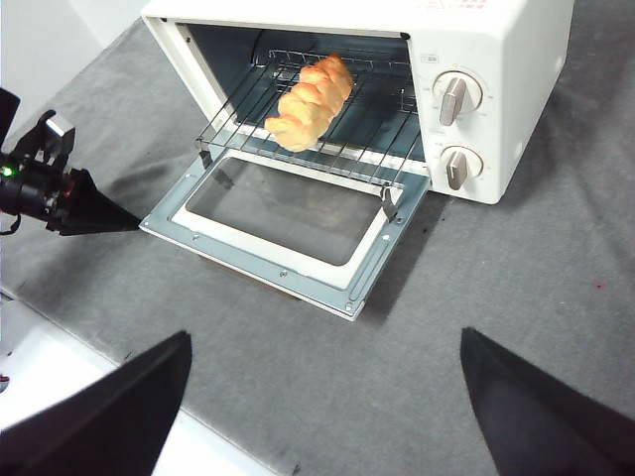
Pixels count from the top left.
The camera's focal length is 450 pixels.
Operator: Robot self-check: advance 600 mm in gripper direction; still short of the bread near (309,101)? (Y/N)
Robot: N
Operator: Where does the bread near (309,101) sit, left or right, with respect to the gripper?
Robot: left
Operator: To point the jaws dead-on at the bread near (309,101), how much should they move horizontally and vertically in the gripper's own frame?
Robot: 16 mm to the left; 38 mm up
